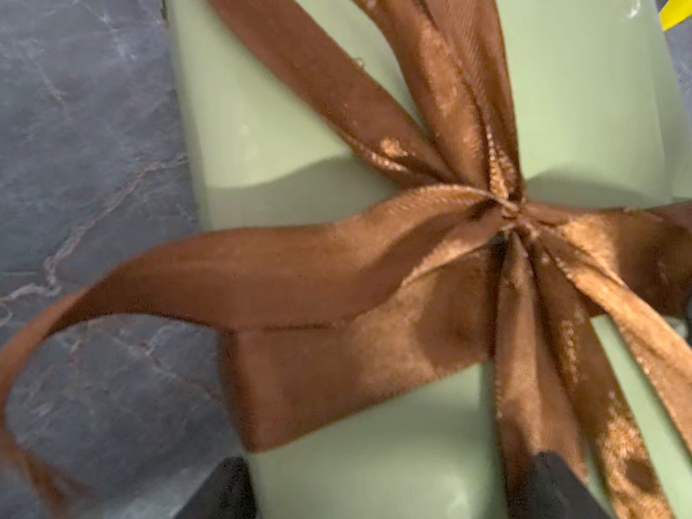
1. Estimate how far point 131,25 lies from point 201,116 in the physical scene.
About 3.3 inches.
2. What distance separates point 389,478 from the camera?
About 3.4 inches.
3. how far point 543,318 from point 138,133
About 4.8 inches.
4. Distance from camera: which is greater, point 131,25 or point 258,171?
Point 131,25.
5. I want the one farther from the camera, point 201,116 or point 138,133.
Point 138,133.
